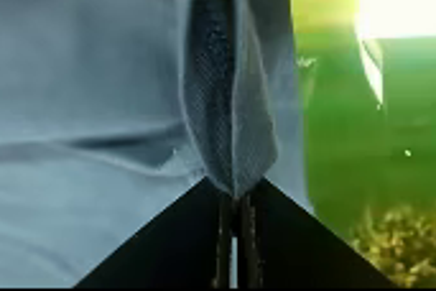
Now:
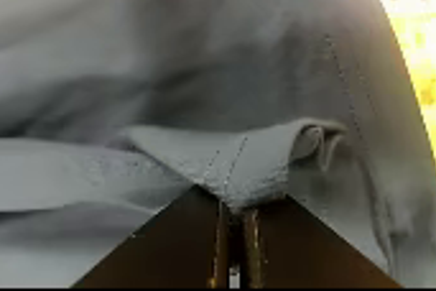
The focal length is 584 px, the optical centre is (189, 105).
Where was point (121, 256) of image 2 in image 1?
on the gripper
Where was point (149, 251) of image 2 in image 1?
on the gripper
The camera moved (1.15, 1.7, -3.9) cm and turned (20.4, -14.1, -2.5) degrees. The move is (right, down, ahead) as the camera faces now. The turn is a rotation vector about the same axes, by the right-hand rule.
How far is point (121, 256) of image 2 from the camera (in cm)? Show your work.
Match in image 1: it moves with the camera, so can't triangulate
Estimated depth: about 11.5 cm
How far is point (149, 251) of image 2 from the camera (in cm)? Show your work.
Match in image 1: it moves with the camera, so can't triangulate
Estimated depth: about 11.3 cm
